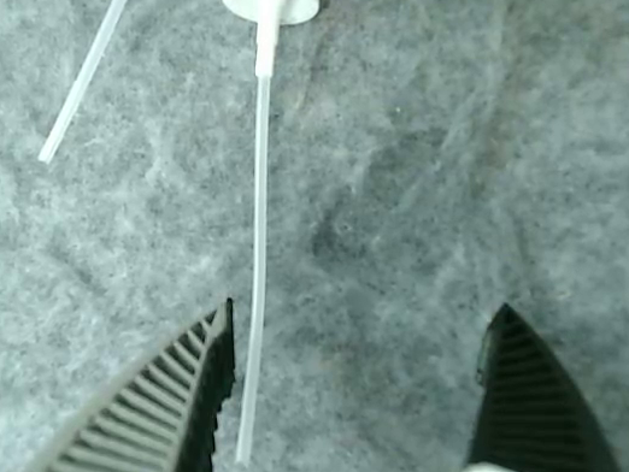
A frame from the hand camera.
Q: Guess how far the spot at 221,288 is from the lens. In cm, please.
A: 13.3 cm
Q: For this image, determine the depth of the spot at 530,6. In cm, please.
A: 12.8 cm
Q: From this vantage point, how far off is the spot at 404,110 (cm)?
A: 13.0 cm
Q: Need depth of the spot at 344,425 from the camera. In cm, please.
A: 12.8 cm
